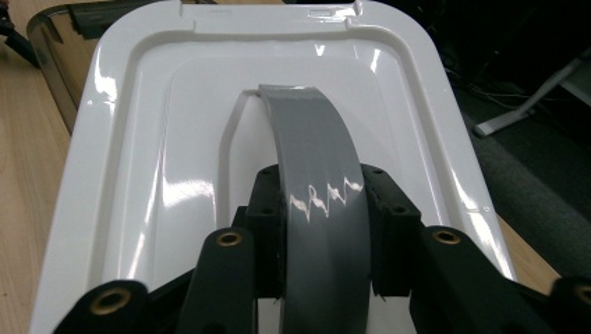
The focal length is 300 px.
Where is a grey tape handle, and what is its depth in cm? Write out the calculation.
Pixel: (317, 181)
Edges: (286, 211), (367, 204)
Apparent size = sqrt((367 - 286)^2 + (211 - 204)^2) = 81 px
Actual size ≈ 2.2 cm
Distance from the camera = focal length * actual size / apparent size = 300 * 2.2 / 81 = 8.1 cm
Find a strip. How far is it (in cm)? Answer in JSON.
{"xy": [321, 230], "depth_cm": 7.8}
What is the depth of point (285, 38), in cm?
20.1
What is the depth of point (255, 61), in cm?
19.5
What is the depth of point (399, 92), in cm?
19.4
